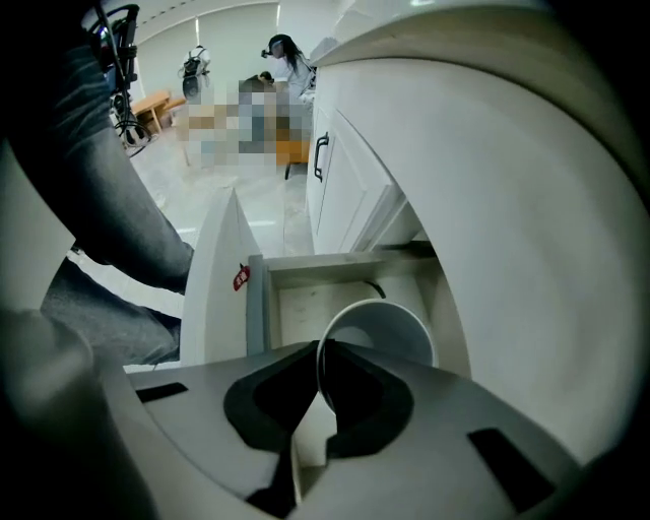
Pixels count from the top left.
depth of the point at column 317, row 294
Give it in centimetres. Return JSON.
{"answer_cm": 19.6}
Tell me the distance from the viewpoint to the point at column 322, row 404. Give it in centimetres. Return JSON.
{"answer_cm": 13.9}
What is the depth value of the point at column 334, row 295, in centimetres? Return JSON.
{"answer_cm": 19.8}
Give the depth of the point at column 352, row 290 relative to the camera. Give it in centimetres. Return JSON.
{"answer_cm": 20.1}
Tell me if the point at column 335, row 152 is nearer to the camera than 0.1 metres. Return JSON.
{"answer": false}
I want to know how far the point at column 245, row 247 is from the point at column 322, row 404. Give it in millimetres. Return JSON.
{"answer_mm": 189}
